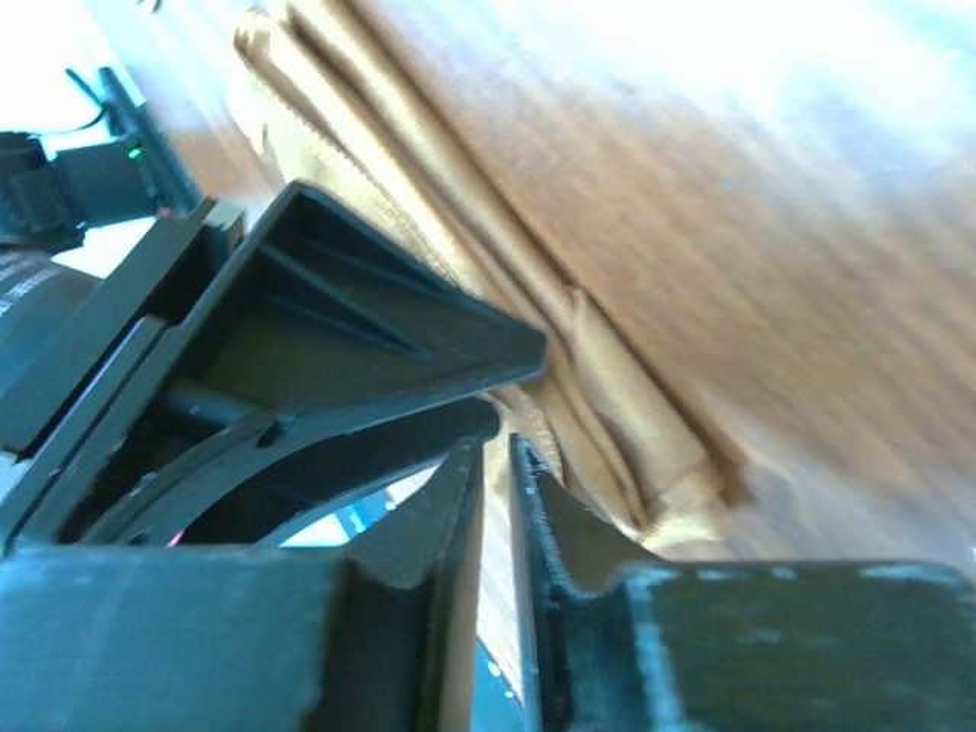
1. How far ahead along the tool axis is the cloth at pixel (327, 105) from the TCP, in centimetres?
approximately 13.4 cm
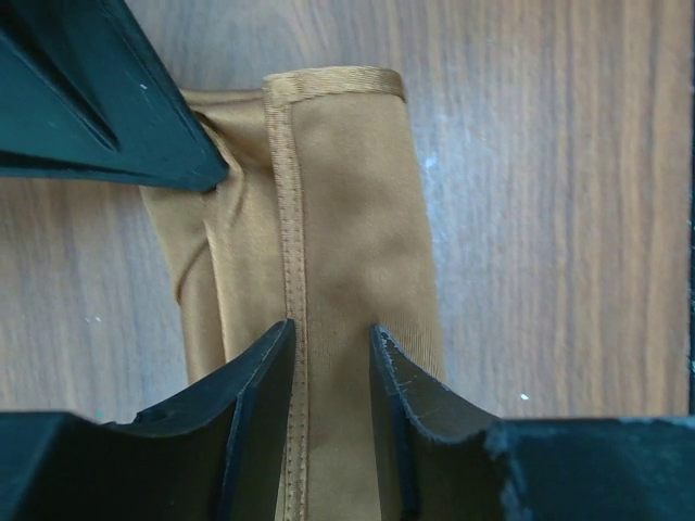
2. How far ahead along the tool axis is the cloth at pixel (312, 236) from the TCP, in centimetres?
approximately 2.4 cm
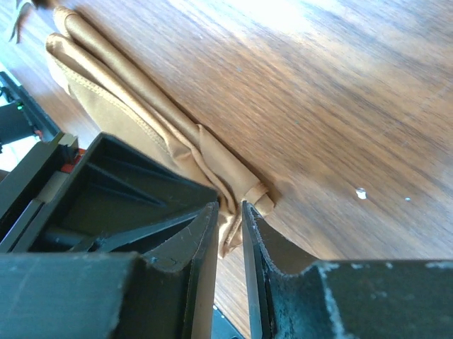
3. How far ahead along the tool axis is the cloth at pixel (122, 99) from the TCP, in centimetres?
approximately 11.3 cm
